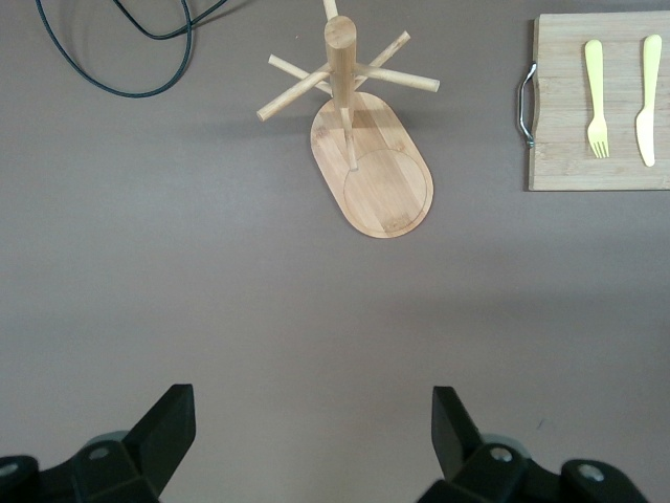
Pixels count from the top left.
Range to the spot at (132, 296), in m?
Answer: 0.621 m.
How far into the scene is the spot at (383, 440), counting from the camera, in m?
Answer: 0.635 m.
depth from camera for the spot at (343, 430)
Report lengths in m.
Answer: 0.635 m.
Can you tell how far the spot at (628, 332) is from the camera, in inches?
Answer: 24.0 in.
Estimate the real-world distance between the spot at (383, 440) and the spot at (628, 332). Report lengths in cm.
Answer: 40.9 cm.
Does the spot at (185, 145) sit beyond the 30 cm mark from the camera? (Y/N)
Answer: Y.
